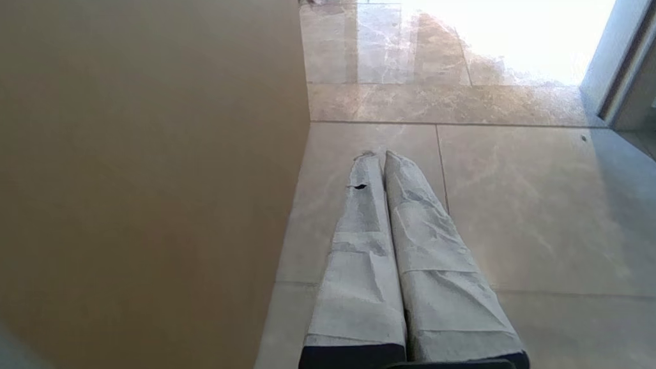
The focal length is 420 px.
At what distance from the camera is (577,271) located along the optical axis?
884 mm

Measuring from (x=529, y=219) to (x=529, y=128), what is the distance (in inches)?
15.65

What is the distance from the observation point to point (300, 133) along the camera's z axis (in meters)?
1.18

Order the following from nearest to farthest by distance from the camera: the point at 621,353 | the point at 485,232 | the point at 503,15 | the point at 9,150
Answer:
the point at 9,150 → the point at 621,353 → the point at 485,232 → the point at 503,15

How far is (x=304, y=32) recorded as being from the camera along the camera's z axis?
74.15 inches

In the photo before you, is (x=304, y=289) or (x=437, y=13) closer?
(x=304, y=289)

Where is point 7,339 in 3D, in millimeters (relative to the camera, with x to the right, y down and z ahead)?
(-196, 95, 262)

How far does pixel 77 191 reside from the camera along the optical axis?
1.008ft

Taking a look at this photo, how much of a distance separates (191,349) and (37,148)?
1.058 feet

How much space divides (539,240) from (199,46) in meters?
0.84

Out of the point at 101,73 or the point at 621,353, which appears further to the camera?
the point at 621,353

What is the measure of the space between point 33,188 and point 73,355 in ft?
0.42

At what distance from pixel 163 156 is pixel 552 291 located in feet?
2.65

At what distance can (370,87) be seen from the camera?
1.50m

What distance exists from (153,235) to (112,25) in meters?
0.19

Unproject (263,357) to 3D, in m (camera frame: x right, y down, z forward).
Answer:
(-0.121, 0.327, 0.791)

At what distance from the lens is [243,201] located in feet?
2.25

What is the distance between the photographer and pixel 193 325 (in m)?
0.51

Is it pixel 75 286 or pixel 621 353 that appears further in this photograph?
pixel 621 353

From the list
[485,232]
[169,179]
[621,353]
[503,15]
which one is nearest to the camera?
[169,179]

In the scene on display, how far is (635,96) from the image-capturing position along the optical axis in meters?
1.17

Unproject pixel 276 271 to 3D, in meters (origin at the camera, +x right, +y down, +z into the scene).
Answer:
(-0.113, 0.192, 0.928)

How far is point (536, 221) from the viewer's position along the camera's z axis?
995 millimetres
